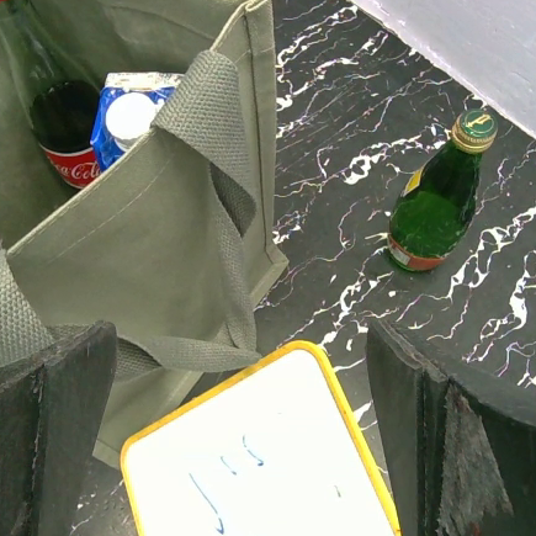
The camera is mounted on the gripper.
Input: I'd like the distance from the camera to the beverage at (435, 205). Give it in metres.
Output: 0.389
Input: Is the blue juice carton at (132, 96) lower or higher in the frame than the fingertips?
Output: higher
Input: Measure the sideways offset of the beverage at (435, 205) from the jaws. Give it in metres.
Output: 0.146 to the right
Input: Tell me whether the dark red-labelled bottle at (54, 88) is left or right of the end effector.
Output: left
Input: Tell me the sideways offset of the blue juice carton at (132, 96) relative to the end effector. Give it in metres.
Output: 0.066 to the left
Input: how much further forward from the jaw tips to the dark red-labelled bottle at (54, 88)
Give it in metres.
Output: 0.244
